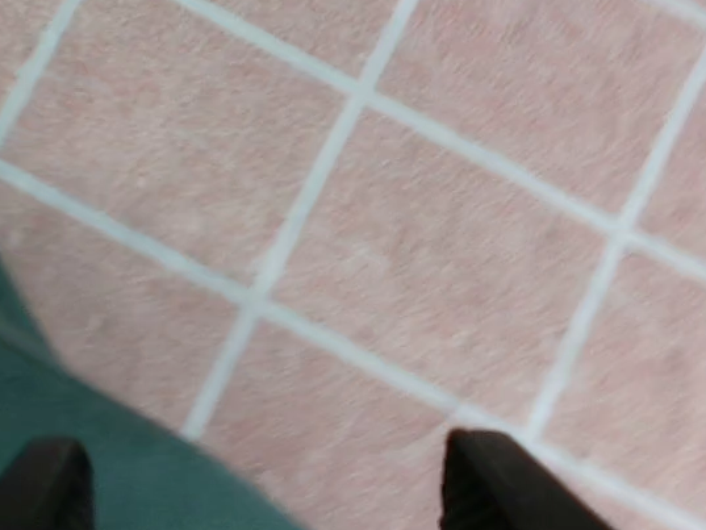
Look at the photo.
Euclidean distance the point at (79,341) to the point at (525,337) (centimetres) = 7
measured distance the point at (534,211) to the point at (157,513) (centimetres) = 8
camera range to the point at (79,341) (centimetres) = 18
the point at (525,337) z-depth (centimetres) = 19
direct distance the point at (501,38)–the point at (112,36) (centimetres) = 6
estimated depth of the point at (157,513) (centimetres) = 18
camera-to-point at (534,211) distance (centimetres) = 19
